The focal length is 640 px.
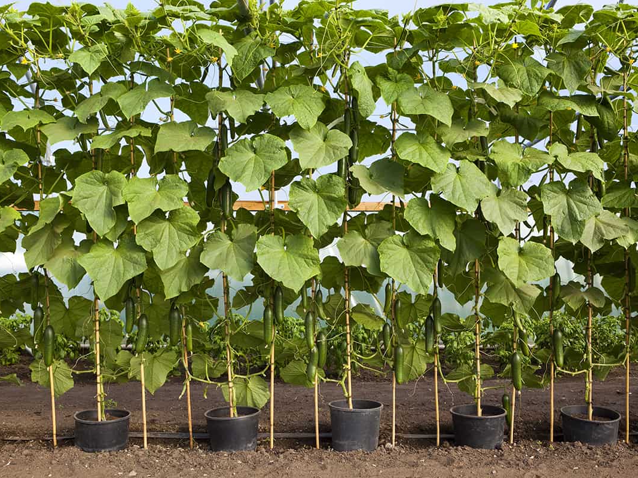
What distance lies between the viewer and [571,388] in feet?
17.6

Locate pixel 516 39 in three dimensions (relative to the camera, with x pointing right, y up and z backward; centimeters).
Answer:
(97, 98, -316)

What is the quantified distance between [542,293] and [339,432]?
4.35 feet

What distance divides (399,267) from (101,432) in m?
1.72

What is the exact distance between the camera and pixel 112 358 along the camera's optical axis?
11.5 ft

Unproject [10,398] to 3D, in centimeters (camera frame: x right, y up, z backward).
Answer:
(-239, -124, -497)

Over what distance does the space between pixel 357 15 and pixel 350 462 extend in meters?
2.11

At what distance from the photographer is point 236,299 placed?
3.34 meters

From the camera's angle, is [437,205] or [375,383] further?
[375,383]

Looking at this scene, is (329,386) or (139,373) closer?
(139,373)

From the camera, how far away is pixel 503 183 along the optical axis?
2996 millimetres

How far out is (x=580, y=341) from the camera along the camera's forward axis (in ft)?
20.4

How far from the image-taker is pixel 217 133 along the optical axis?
10.4 feet

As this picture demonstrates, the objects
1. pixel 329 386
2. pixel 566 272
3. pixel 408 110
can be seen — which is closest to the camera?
pixel 408 110

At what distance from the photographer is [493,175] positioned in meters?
3.34

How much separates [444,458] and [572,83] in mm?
1925

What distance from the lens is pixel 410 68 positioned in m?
3.17

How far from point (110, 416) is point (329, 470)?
4.08ft

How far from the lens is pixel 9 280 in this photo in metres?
3.46

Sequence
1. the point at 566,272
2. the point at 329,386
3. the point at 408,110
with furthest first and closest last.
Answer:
the point at 566,272, the point at 329,386, the point at 408,110

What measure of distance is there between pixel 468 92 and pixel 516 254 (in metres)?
0.86

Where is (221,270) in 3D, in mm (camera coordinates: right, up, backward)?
(-445, -146, -2933)

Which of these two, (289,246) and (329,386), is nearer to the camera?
(289,246)
